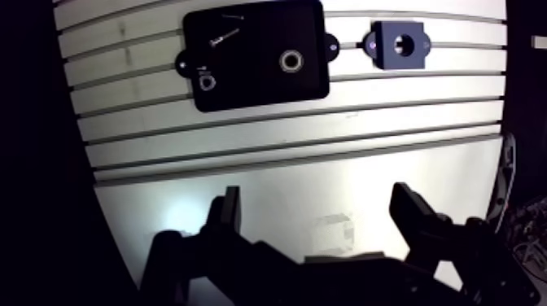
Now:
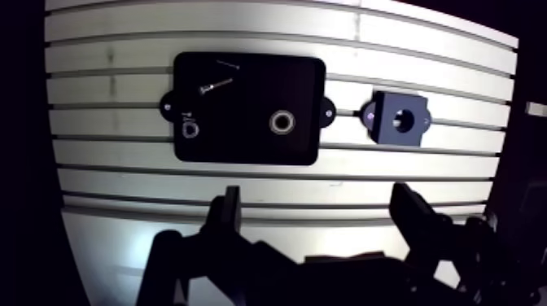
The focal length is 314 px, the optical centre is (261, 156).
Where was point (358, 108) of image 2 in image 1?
[360, 40]
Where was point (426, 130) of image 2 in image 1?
[427, 53]
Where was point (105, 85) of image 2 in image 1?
[121, 56]
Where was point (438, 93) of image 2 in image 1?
[433, 18]
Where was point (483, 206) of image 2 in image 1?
[499, 126]
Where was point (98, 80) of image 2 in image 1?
[114, 53]
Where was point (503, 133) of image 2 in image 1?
[504, 52]
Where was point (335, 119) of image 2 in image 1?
[340, 52]
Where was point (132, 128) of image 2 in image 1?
[152, 91]
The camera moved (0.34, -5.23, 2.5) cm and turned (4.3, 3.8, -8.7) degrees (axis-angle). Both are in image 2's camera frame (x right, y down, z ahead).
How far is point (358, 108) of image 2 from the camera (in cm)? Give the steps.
Match in image 1: (360, 40)
Lens distortion: too large to triangulate
Depth by eye ~ 43.1 cm
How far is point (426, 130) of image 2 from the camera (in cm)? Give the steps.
Match in image 1: (427, 53)
Lens distortion: too large to triangulate
Depth by eye ~ 43.4 cm
